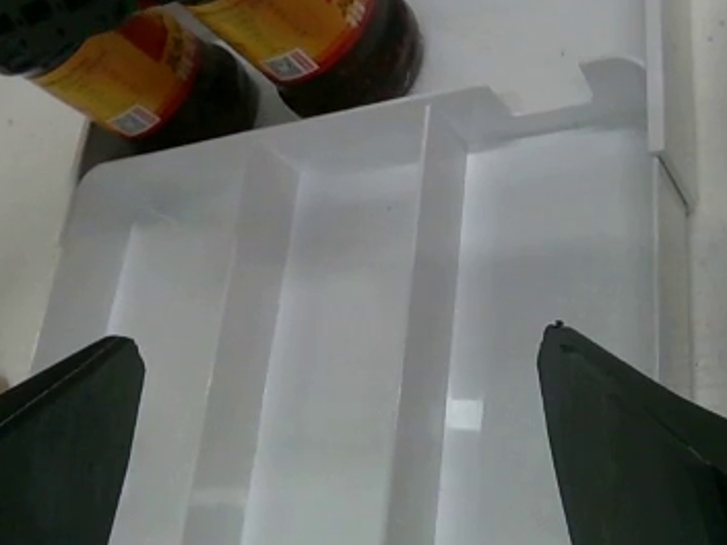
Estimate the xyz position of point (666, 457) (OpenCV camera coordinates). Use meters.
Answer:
(0.033, 0.020, 0.089)

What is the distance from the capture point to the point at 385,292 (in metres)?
0.308

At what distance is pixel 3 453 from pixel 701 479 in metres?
0.077

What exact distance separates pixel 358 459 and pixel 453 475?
37 mm

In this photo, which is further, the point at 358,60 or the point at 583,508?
the point at 358,60

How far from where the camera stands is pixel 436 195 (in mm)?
288

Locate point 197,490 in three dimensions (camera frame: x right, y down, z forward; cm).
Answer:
(-5.9, 7.7, 29.0)

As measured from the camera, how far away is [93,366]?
12.7 centimetres

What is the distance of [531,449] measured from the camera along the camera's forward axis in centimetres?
25.8

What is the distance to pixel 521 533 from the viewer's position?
0.251 metres

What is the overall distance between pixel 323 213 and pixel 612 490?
0.241 meters

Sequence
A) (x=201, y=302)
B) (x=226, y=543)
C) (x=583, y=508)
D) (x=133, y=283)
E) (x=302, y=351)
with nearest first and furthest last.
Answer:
(x=583, y=508)
(x=226, y=543)
(x=302, y=351)
(x=201, y=302)
(x=133, y=283)

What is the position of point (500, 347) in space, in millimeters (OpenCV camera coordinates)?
(46, 25, 275)

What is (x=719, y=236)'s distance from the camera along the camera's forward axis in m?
0.253

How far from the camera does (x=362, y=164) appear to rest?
1.085ft

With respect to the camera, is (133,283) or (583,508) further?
(133,283)

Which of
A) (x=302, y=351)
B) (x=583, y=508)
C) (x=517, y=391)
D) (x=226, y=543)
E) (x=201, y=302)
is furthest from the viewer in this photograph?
(x=201, y=302)

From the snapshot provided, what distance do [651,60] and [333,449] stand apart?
17.0cm

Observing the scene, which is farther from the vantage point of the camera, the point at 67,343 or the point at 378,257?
the point at 67,343

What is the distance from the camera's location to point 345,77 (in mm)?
313

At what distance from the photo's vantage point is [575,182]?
281 mm

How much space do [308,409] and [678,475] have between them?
0.232 meters

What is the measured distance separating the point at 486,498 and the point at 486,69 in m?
0.165
